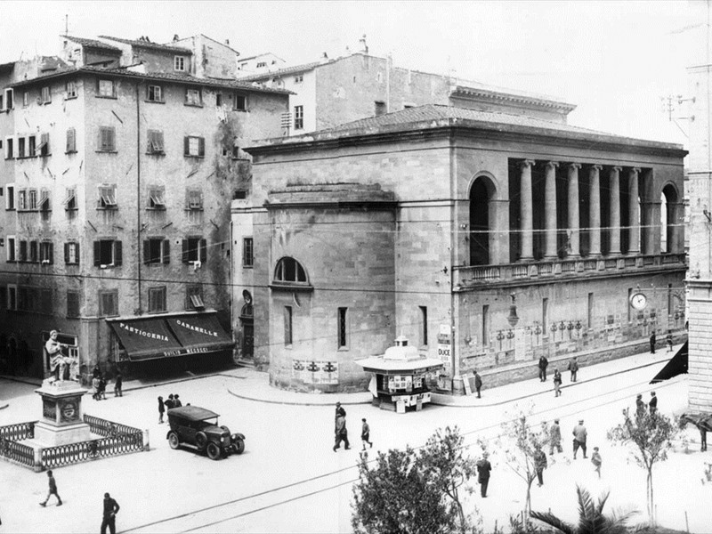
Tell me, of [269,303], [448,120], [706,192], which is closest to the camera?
[706,192]

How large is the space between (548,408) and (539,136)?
14.7 meters

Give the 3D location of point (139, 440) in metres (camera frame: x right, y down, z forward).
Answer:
(-7.51, 6.00, 31.86)

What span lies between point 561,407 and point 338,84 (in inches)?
1173

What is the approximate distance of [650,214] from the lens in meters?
55.8

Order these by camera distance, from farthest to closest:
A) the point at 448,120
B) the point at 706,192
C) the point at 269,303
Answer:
the point at 269,303, the point at 448,120, the point at 706,192

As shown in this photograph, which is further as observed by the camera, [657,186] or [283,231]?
[657,186]

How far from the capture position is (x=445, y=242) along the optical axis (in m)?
41.2

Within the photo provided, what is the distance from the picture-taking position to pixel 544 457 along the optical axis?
913 inches

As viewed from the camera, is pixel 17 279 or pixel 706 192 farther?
pixel 17 279

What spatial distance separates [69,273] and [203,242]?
7.49 m

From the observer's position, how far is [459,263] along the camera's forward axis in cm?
4116

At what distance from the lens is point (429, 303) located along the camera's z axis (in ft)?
138

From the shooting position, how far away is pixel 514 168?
46.7 m

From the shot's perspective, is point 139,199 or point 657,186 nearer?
point 139,199

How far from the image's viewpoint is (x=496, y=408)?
38188 mm

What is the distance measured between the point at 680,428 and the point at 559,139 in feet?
78.5

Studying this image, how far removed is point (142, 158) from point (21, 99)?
26.4 ft

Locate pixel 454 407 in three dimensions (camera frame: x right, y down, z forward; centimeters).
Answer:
(415, 592, 3881)

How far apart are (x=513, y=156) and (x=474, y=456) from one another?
61.9 feet

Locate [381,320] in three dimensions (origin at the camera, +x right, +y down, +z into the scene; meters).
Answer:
(1.18, 2.49, 42.56)

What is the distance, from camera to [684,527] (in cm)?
2266

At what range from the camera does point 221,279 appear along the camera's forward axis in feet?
170
